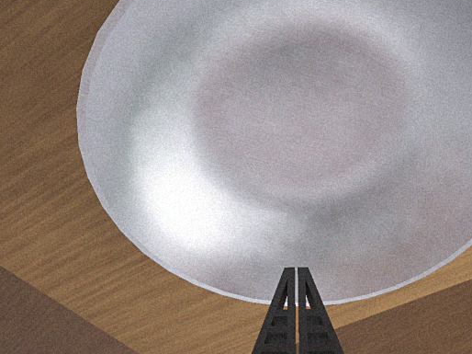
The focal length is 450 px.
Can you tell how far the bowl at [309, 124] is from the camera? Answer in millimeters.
204 mm.
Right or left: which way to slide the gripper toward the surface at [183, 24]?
Left.
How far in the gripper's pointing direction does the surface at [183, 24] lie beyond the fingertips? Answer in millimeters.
60 mm.
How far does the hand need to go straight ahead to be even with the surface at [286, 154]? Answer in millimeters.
77 mm.
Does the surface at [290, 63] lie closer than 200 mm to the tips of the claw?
Yes.
